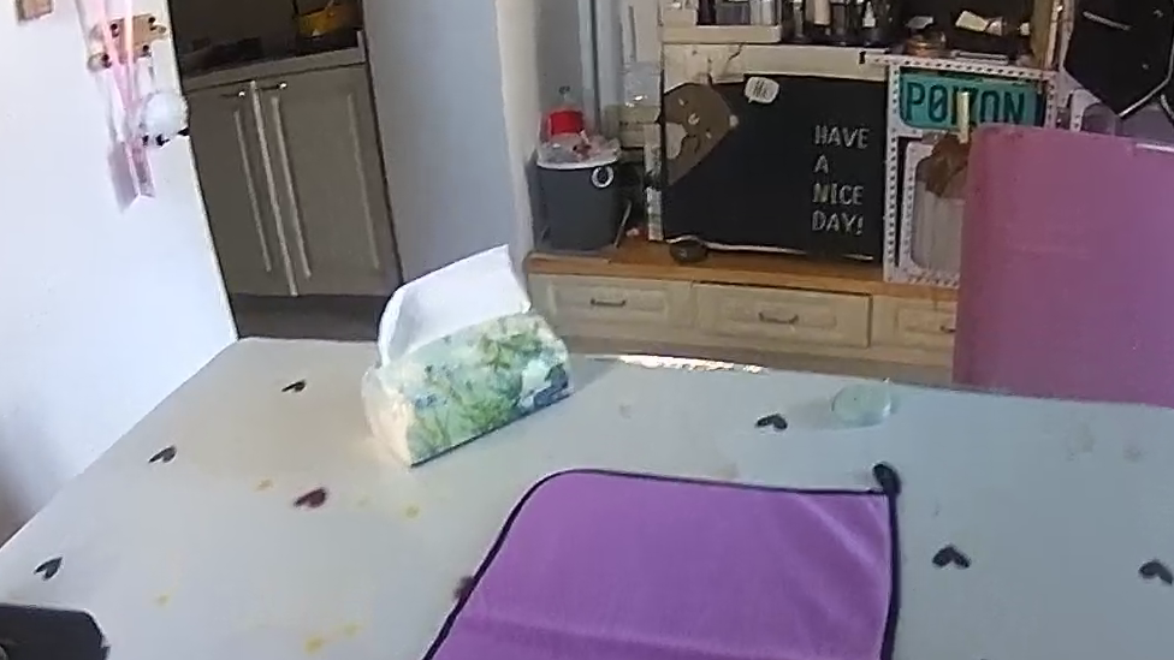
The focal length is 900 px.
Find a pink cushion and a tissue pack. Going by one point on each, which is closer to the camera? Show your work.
Pink cushion: at (1118, 269), depth ≈ 184.4 cm
Tissue pack: at (469, 357), depth ≈ 75.7 cm
Comparison: 75.7 < 184.4
Answer: tissue pack
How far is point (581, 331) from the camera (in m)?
2.56
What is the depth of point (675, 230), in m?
2.44
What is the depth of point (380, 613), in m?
0.59
